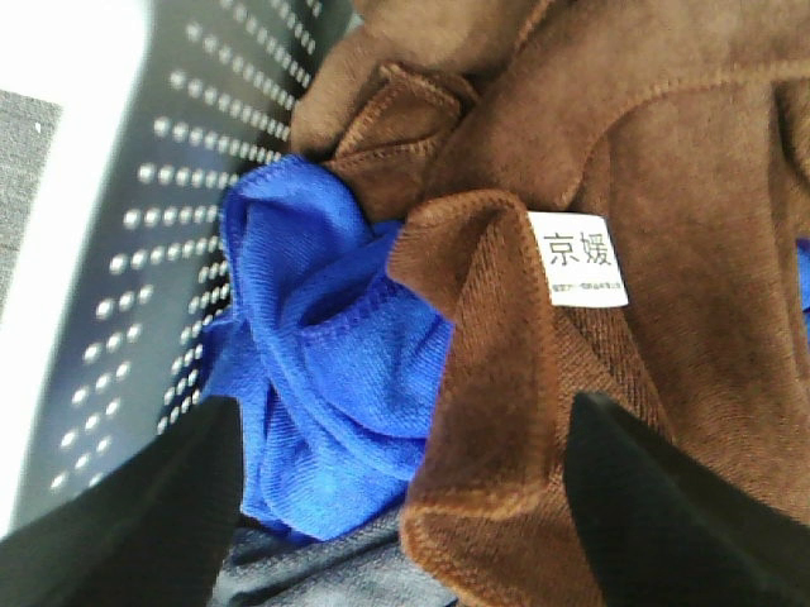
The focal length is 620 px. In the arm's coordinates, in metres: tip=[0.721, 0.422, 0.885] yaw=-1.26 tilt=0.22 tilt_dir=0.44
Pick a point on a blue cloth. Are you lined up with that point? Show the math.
Blue cloth: at (329, 329)
Spot straight below the gripper: (404, 346)
Offset right in the picture ≈ -0.020 m
Offset up in the picture ≈ 0.009 m
Picture right, in the arm's axes = (cos(yaw), sin(yaw)) = (cos(-1.26), sin(-1.26)) = (0.306, -0.952)
Picture up, in the arm's axes = (-sin(yaw), cos(yaw)) = (0.952, 0.306)
Move = offset right · picture right + offset up · picture up = -0.020 · (0.306, -0.952) + 0.009 · (0.952, 0.306) = (0.002, 0.022) m
Target = tip + move = (0.721, 0.422) + (0.002, 0.022) = (0.723, 0.444) m
Distance to move = √(0.002² + 0.022²) = 0.022 m
Lined up (within 0.02 m)? 0.022 ≥ 0.02, so no
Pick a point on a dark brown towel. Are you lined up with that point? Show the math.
Dark brown towel: at (620, 141)
Spot straight below the gripper: (404, 346)
Offset right in the picture ≈ 0.062 m
Offset up in the picture ≈ 0.063 m
Picture right, in the arm's axes = (cos(yaw), sin(yaw)) = (cos(-1.26), sin(-1.26)) = (0.306, -0.952)
Picture up, in the arm's axes = (-sin(yaw), cos(yaw)) = (0.952, 0.306)
Move = offset right · picture right + offset up · picture up = 0.062 · (0.306, -0.952) + 0.063 · (0.952, 0.306) = (0.079, -0.040) m
Target = tip + move = (0.721, 0.422) + (0.079, -0.040) = (0.800, 0.382) m
Distance to move = √(0.079² + (-0.040)²) = 0.089 m
Lined up (within 0.02 m)? 0.089 ≥ 0.02, so no
